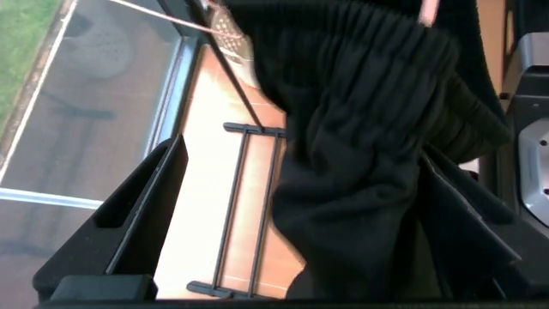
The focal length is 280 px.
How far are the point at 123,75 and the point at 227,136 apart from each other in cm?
51.6

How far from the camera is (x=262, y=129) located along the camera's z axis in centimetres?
135.5

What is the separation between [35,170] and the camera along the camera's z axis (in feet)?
2.870

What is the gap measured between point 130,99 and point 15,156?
0.507 meters

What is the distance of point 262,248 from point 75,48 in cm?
102.3

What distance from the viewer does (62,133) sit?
0.944 metres

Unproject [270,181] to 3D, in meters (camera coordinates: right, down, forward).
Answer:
(-0.013, 0.125, 1.264)

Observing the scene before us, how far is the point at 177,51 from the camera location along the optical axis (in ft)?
4.853

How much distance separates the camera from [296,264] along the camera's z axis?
1.165m

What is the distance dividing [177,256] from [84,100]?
73.1 centimetres

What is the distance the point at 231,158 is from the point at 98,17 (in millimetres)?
753

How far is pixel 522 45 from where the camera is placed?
37.8 centimetres

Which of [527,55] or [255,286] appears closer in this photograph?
[527,55]

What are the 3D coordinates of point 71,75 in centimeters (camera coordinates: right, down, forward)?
(-68.8, -26.7, 93.8)

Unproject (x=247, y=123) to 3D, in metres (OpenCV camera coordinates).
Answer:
(-0.128, -0.151, 1.382)

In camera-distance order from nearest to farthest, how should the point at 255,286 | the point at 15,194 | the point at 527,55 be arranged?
1. the point at 527,55
2. the point at 15,194
3. the point at 255,286

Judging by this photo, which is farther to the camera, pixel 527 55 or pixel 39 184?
pixel 39 184

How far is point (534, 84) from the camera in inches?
15.07

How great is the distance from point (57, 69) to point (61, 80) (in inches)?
1.45

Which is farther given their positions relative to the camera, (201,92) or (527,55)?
(201,92)

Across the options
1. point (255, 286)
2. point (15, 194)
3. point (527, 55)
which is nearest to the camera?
point (527, 55)

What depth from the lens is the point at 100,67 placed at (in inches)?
41.26

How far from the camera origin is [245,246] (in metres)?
1.209
